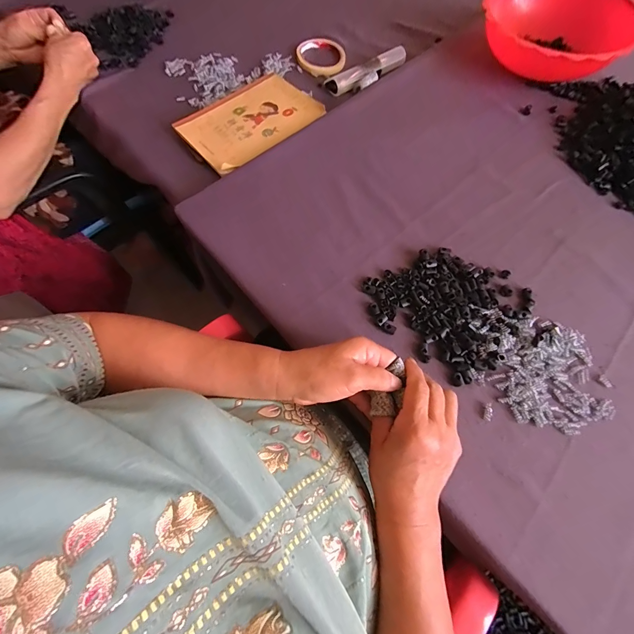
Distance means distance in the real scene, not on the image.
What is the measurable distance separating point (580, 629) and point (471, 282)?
343 mm

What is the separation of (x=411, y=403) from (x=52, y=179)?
2.084 feet

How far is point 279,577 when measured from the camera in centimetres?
17.7

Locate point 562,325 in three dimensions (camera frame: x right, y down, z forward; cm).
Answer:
(29.6, 1.0, 38.4)

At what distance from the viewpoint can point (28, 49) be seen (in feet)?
1.870

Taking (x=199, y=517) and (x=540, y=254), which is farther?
(x=540, y=254)

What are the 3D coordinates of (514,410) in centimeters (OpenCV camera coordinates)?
(21.5, 10.2, 34.6)

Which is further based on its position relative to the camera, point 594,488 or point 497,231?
point 497,231

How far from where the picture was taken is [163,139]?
55.4 cm

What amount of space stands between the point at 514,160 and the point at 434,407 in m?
0.433

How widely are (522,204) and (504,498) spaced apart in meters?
0.391

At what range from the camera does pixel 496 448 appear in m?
0.335

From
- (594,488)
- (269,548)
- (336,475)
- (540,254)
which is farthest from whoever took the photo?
(540,254)

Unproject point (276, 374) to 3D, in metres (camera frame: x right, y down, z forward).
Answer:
(-0.036, 0.051, 0.287)

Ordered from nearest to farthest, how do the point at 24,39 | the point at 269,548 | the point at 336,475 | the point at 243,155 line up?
1. the point at 269,548
2. the point at 336,475
3. the point at 243,155
4. the point at 24,39

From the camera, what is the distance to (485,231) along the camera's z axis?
0.446 metres

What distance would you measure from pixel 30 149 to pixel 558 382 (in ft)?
2.555

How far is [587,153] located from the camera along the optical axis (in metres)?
0.476

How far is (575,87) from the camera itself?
1.782 ft

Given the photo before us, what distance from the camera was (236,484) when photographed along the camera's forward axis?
0.649 ft

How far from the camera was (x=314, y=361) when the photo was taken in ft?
0.942

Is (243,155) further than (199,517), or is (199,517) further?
(243,155)

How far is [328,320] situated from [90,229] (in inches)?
23.79
